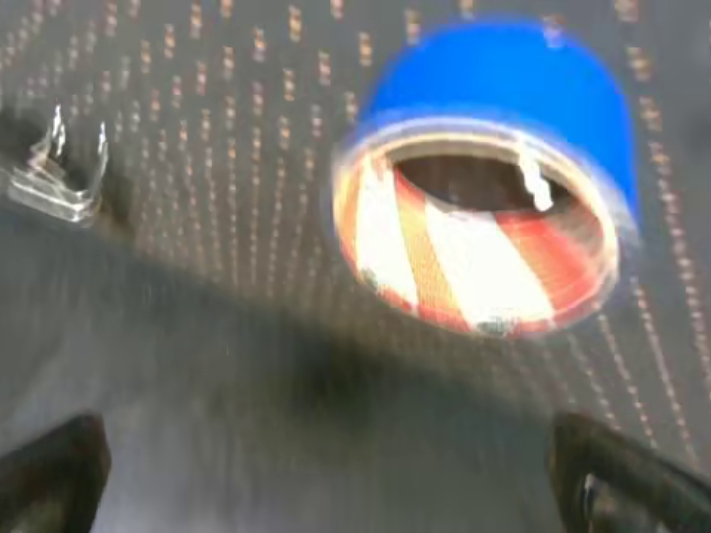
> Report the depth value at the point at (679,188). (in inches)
6.3
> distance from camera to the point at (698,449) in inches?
11.6
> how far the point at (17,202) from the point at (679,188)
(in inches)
15.3
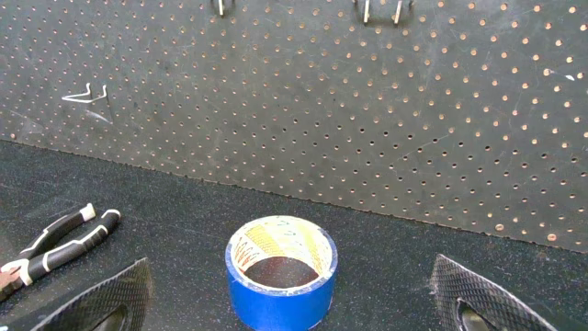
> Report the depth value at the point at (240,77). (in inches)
13.8
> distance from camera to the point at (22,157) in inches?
18.2
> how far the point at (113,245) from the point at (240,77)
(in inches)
9.0
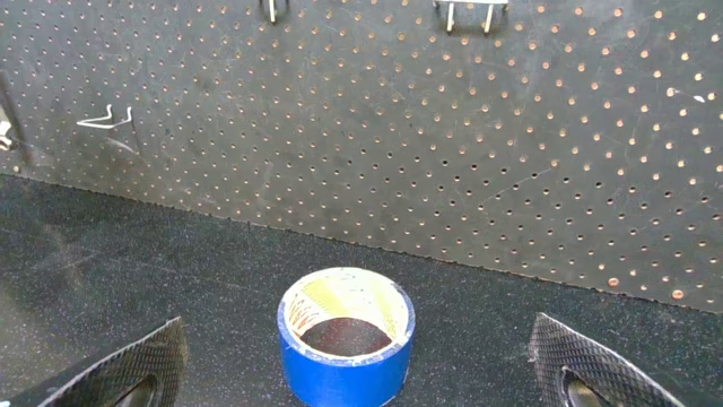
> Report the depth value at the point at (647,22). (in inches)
10.0
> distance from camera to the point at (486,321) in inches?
12.3
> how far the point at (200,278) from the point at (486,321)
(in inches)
10.2
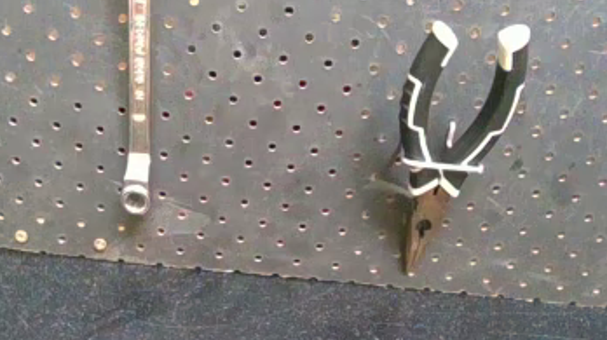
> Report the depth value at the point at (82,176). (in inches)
13.4
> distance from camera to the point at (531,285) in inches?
15.5
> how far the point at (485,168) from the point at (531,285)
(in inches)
3.8
